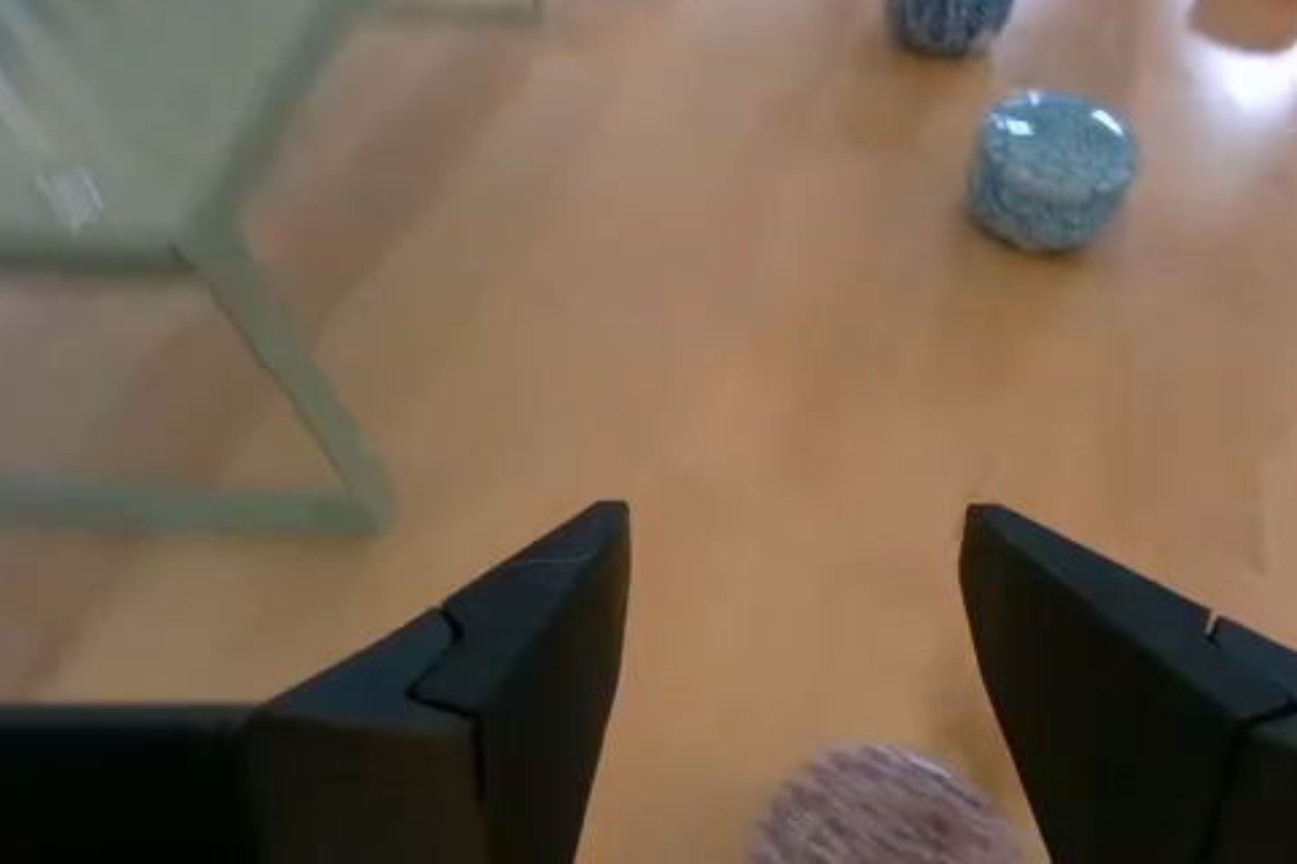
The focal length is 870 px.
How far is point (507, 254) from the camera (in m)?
0.354
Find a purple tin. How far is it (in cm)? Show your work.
Pixel: (881, 806)
Edge pixels: (768, 804), (991, 804)
Apparent size = 991 - 768 = 223 px
Physical size ≈ 5.6 cm
Distance = focal length × physical size / apparent size = 870 × 5.6 / 223 = 21.8 cm
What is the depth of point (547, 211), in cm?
37.0
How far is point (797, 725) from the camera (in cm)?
24.4
